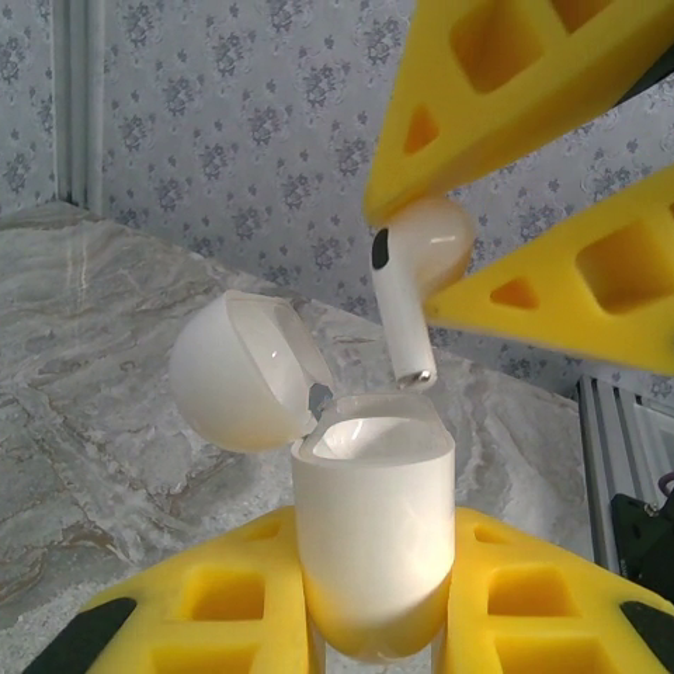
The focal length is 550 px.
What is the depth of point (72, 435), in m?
0.414
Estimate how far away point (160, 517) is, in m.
0.379
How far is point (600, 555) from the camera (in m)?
0.463
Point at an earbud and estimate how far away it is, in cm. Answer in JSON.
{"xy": [421, 249], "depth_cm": 8.3}
